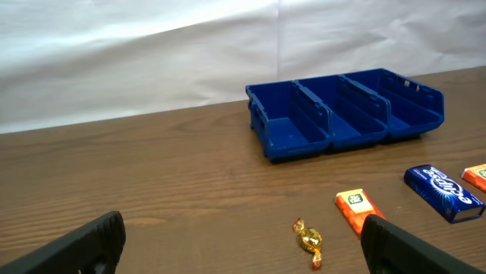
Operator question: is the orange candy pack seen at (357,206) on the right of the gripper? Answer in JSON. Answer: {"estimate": true}
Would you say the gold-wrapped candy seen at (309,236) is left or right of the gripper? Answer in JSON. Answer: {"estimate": "right"}
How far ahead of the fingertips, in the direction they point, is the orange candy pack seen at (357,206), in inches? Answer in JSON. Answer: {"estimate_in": 6.5}
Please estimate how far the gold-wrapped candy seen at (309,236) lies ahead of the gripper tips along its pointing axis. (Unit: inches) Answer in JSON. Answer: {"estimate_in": 5.0}
